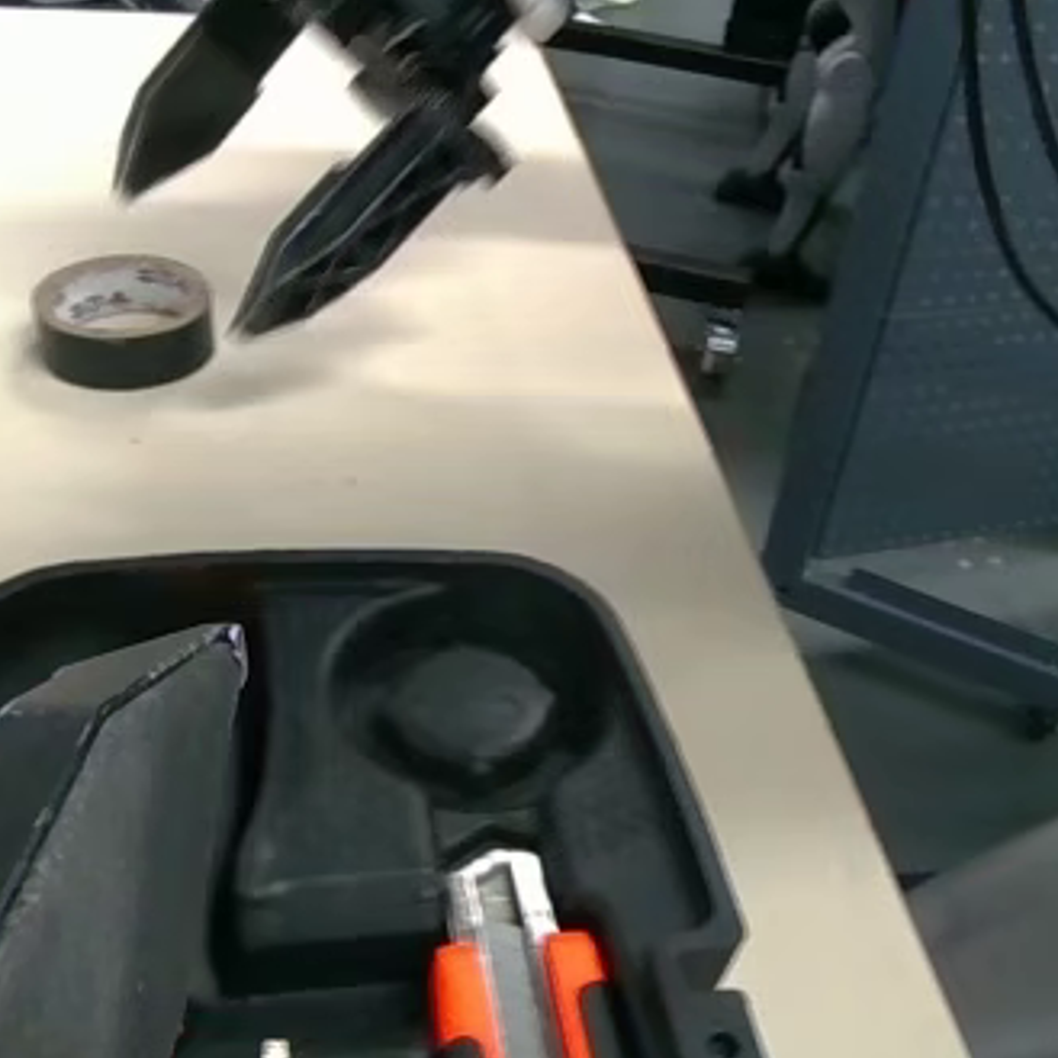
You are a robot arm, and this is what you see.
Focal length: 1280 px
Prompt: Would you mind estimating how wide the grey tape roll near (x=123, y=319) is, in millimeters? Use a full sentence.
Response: For the grey tape roll near (x=123, y=319), the width is 48 millimeters.

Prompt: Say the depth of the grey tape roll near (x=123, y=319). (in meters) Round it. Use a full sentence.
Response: From where the picture was taken, the grey tape roll near (x=123, y=319) is about 0.38 meters away.

